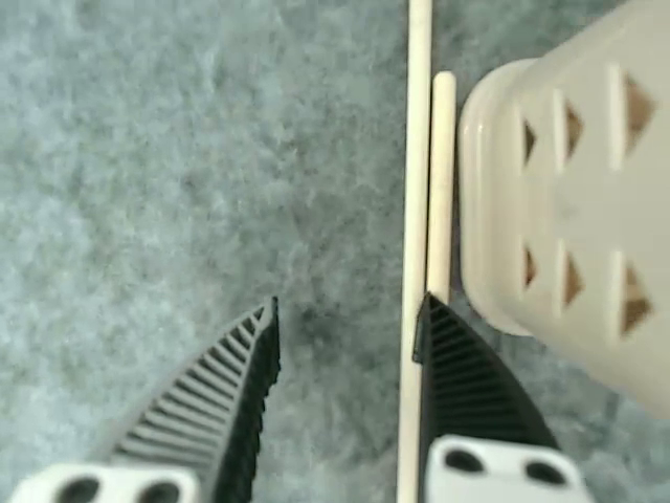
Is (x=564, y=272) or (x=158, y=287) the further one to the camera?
(x=158, y=287)

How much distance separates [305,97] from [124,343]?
9.3cm

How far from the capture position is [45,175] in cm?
14.0

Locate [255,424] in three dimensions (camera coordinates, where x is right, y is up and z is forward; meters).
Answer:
(-0.015, -0.036, 0.099)

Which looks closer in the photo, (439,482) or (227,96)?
(439,482)

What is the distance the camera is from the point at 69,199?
0.141 metres

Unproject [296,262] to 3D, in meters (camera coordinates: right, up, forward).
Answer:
(-0.009, -0.004, 0.144)

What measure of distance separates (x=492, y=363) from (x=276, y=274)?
0.227 ft

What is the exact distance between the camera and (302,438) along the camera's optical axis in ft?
0.502

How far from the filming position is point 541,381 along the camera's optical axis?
0.146 m

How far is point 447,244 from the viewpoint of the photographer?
0.140m

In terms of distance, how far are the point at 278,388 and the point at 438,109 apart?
3.81 inches

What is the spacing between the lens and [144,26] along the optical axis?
13.3cm

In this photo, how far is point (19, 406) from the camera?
0.151m

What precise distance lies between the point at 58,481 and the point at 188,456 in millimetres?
19

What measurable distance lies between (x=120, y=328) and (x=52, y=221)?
0.038m

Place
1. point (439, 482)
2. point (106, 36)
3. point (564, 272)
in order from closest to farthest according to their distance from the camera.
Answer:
point (439, 482)
point (564, 272)
point (106, 36)

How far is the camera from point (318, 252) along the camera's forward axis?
0.471ft

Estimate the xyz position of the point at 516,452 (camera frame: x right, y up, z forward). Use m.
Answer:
(0.030, -0.032, 0.076)

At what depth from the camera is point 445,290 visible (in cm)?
14.0

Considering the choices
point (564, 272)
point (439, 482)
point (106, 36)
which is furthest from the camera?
point (106, 36)

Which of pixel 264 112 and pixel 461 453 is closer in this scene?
pixel 461 453
